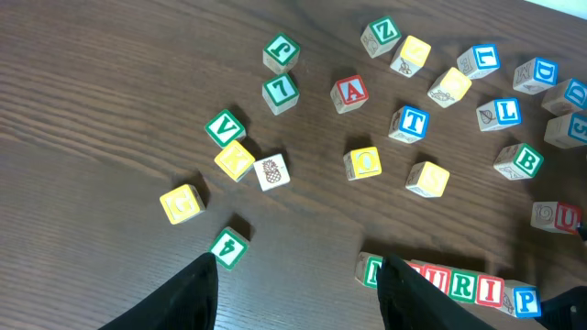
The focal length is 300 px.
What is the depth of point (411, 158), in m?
0.352
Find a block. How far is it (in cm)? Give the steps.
Pixel: (182, 203)
Edges: (174, 189), (189, 218)
Span in pixels = √((189 − 174)² + (218 − 189)²) = 33 px
Physical span ≈ 3.2 cm
Depth = focal length × physical span / span in pixels = 300 × 3.2 / 33 = 29.1 cm
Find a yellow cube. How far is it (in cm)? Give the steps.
Pixel: (235, 160)
Edges: (224, 149), (247, 172)
Span in pixels = √((247 − 224)² + (172 − 149)²) = 33 px
Physical span ≈ 3.3 cm
Depth = focal length × physical span / span in pixels = 300 × 3.3 / 33 = 30.0 cm
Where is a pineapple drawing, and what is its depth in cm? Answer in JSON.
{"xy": [270, 166], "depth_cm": 30.2}
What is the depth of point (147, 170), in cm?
31.8
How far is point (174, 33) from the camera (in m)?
0.343
